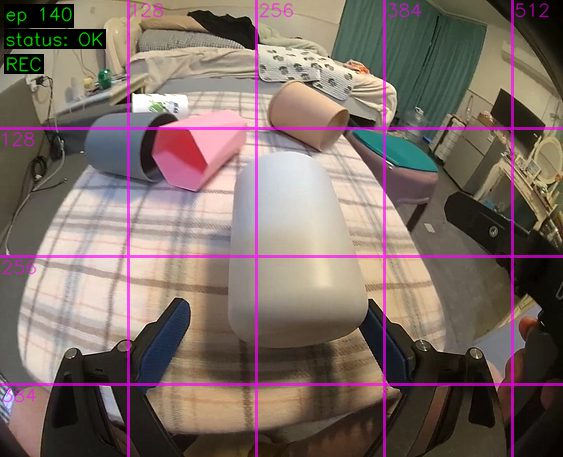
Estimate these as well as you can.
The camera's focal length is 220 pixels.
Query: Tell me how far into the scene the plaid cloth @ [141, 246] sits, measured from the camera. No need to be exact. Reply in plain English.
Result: The plaid cloth @ [141, 246] is at a depth of 146 millimetres.
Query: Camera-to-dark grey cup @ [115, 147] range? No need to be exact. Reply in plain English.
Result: From the lens, the dark grey cup @ [115, 147] is about 149 millimetres away.
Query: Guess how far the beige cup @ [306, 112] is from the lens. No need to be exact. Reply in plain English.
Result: The camera sees the beige cup @ [306, 112] at a depth of 240 millimetres.
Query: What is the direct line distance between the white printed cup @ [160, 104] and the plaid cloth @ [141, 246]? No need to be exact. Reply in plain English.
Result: The distance separating the white printed cup @ [160, 104] and the plaid cloth @ [141, 246] is roughly 208 millimetres.
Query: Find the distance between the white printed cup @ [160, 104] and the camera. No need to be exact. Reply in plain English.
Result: The camera's distance to the white printed cup @ [160, 104] comes out to 219 millimetres.
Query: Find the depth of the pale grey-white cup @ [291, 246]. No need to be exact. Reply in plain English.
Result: The pale grey-white cup @ [291, 246] has a depth from the camera of 85 millimetres.
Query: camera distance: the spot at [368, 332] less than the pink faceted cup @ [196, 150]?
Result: yep
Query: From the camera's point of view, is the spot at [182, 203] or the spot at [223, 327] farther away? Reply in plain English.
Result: Of the spot at [223, 327] and the spot at [182, 203], the one with the larger depth is the spot at [182, 203].
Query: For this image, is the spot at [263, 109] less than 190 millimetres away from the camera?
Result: nope
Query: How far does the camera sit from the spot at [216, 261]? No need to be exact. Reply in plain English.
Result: The spot at [216, 261] has a depth from the camera of 151 millimetres.
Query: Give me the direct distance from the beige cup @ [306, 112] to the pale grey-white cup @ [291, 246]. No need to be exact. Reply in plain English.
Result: From the beige cup @ [306, 112] to the pale grey-white cup @ [291, 246] it is 230 millimetres.
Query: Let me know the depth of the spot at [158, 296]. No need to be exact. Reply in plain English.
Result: Relative to the camera, the spot at [158, 296] sits at a depth of 126 millimetres.
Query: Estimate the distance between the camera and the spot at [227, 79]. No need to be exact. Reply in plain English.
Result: The spot at [227, 79] lies at roughly 1053 millimetres from the camera.
